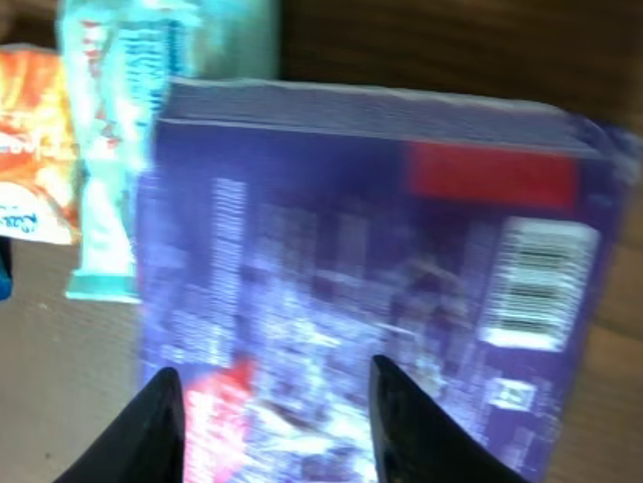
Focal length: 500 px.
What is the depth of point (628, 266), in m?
0.161
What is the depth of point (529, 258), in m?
0.110
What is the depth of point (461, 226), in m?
0.111
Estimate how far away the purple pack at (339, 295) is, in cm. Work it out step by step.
True size ≈ 10.5 cm
Endpoints: (141, 285), (590, 309)
Apparent size = √((590 − 141)² + (309 − 285)²) = 450 px
Distance from the camera = focal length × true size / apparent size = 500 × 10.5 / 450 = 11.7 cm
